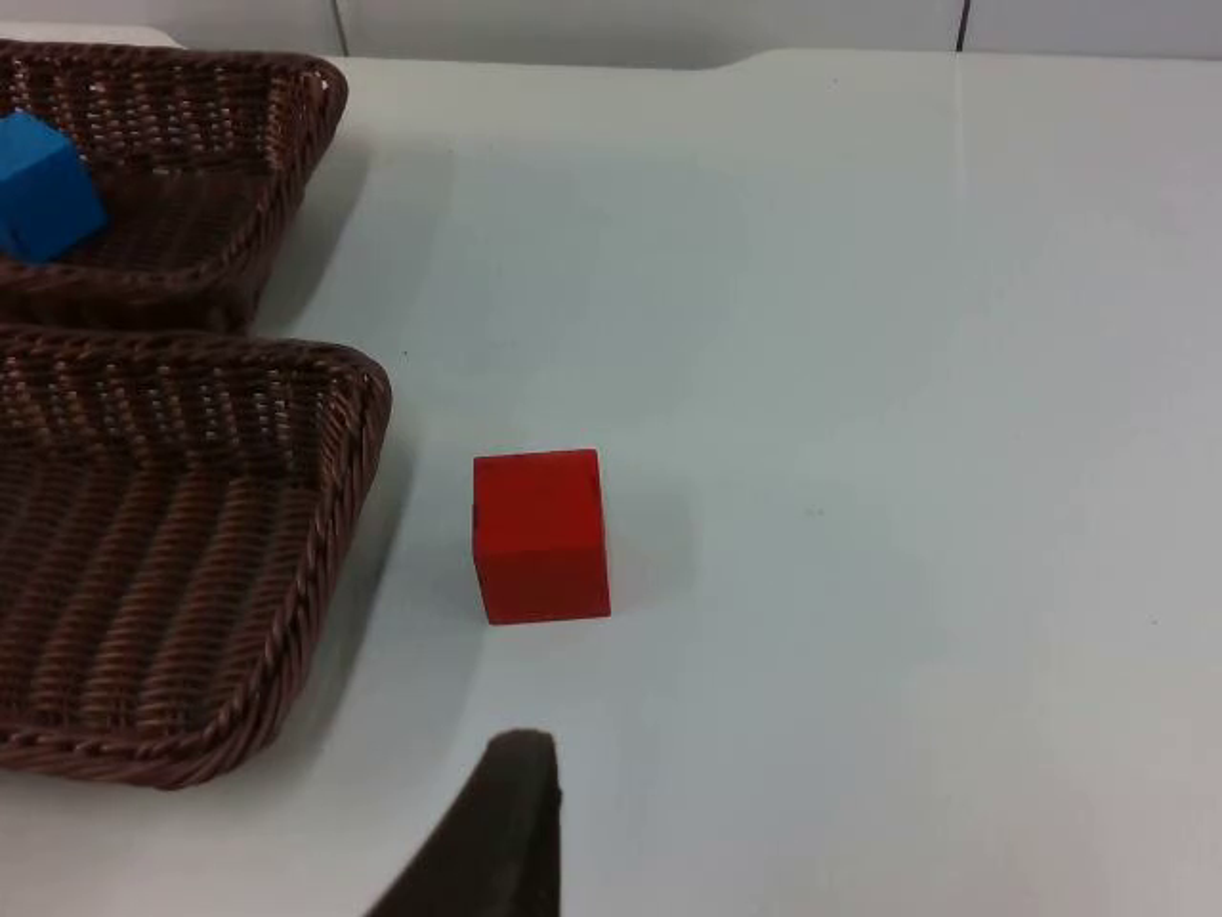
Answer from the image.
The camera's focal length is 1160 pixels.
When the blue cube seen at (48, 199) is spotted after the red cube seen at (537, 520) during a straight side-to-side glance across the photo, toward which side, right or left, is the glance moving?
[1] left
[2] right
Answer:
[1] left
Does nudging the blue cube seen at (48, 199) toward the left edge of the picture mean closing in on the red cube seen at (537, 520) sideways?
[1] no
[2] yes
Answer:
[1] no
